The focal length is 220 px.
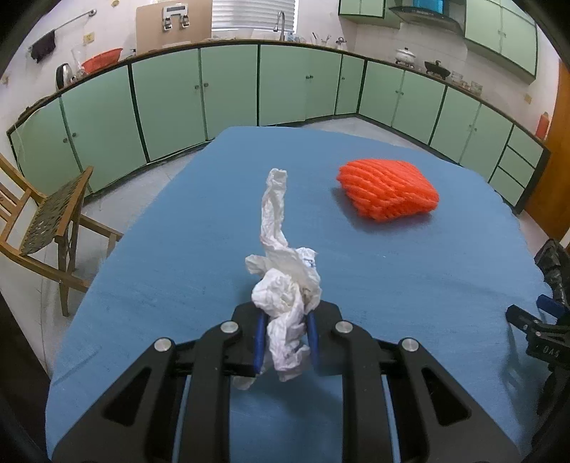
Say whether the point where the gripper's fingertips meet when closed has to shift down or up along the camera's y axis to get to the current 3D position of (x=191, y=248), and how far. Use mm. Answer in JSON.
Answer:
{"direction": "up", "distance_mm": 23}

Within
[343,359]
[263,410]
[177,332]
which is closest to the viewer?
[343,359]

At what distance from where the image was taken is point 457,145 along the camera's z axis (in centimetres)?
144.1

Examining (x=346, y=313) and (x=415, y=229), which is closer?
(x=346, y=313)

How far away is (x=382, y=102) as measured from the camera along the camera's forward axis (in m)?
1.846

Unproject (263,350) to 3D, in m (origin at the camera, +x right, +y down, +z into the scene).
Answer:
(-0.009, 0.045, 0.074)

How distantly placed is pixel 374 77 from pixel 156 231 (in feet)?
8.198

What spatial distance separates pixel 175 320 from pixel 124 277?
2.71 inches

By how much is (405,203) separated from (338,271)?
9.1cm

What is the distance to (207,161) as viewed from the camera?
271 millimetres

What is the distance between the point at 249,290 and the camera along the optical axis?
0.482ft

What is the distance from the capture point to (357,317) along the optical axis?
0.440 ft

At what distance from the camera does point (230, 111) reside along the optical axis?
1310 millimetres

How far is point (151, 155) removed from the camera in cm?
112.6

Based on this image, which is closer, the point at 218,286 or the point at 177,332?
the point at 177,332

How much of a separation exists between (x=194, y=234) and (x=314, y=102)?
194.5 cm

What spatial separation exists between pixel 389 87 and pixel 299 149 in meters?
2.197

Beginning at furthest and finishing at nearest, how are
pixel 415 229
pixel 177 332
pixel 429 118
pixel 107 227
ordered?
1. pixel 429 118
2. pixel 107 227
3. pixel 415 229
4. pixel 177 332

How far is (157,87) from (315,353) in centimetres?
140.9

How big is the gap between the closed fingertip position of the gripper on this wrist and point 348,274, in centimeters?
5.5

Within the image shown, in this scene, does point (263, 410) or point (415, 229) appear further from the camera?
point (415, 229)

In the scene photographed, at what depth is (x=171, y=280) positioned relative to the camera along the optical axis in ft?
0.483

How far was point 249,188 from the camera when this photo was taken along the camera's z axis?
228 millimetres

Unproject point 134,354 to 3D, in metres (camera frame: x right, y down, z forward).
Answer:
(-0.105, 0.082, 0.105)

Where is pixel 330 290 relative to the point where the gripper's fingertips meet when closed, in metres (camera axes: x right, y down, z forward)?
(0.031, 0.005, 0.019)

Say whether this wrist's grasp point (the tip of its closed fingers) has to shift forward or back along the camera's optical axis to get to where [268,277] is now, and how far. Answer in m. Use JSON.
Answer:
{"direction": "back", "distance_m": 0.031}

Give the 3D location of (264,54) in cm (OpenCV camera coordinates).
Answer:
(-15.6, -124.1, 113.2)
